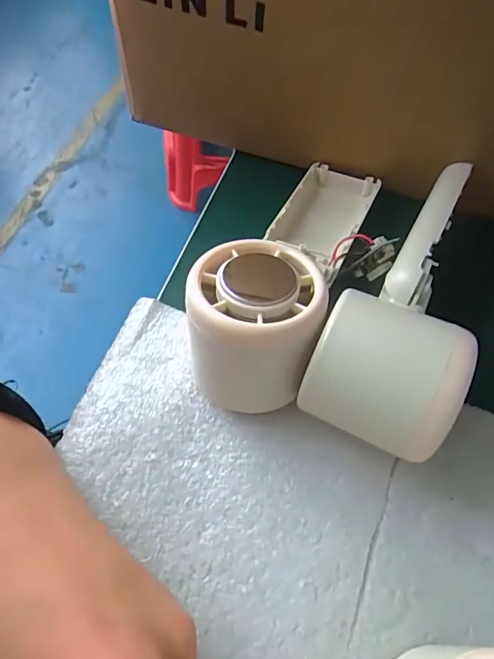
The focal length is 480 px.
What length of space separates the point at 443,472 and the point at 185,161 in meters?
1.060

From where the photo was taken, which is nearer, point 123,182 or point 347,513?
point 347,513

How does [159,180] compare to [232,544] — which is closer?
[232,544]

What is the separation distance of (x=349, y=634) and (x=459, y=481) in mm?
78

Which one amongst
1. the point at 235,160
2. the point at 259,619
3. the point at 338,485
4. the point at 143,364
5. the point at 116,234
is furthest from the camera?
the point at 116,234

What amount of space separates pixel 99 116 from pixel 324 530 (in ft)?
4.612

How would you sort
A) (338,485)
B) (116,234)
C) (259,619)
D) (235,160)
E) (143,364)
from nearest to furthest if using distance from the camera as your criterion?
1. (259,619)
2. (338,485)
3. (143,364)
4. (235,160)
5. (116,234)

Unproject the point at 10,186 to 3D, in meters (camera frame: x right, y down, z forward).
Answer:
(-0.594, -0.357, 1.209)

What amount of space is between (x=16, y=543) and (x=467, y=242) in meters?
0.273

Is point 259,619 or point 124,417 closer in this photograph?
point 259,619

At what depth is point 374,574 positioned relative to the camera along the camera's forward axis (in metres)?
0.186

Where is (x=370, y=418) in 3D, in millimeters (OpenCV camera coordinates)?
(48, 35, 189)

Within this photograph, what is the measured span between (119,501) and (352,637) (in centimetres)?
10.2

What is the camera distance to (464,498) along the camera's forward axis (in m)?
0.205

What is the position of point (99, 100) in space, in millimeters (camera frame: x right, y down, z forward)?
(-418, -650, 1367)

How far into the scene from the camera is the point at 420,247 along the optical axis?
21.8cm

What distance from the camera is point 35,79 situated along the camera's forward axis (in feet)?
4.751

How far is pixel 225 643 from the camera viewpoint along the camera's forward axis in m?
0.176

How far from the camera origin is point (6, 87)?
133.8cm

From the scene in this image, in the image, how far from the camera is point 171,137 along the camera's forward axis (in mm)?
1107

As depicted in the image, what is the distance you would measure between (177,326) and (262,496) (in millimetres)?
92

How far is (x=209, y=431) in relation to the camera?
21.4cm

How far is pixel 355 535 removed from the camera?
193mm
